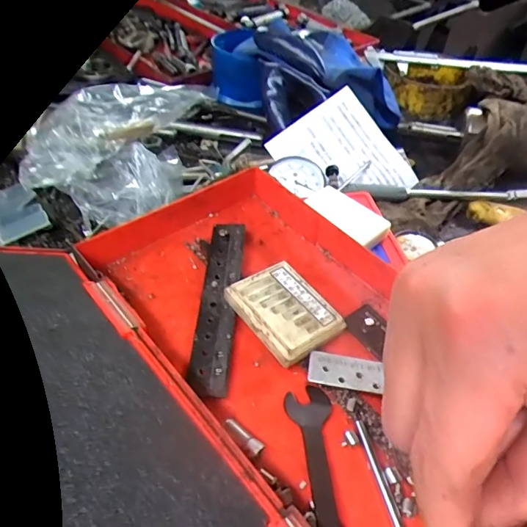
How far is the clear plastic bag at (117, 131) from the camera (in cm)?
46.4
